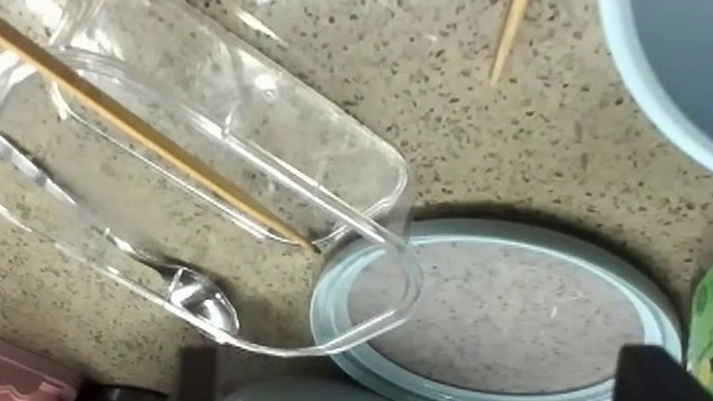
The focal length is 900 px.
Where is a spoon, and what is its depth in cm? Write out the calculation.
Pixel: (196, 291)
Opposite edges: (19, 172), (238, 322)
Size in the image = sqrt((238 - 19)**2 + (322 - 172)**2) = 265 px
Real size ~ 14.7 cm
Distance = focal length * real size / size in the image = 900 * 14.7 / 265 = 49.9 cm
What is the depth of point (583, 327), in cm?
46.3
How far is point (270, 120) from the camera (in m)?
0.39
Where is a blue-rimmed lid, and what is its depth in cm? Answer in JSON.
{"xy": [500, 358], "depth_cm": 51.0}
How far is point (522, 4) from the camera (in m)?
0.31
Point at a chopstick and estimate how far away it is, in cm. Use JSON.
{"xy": [125, 117], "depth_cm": 33.2}
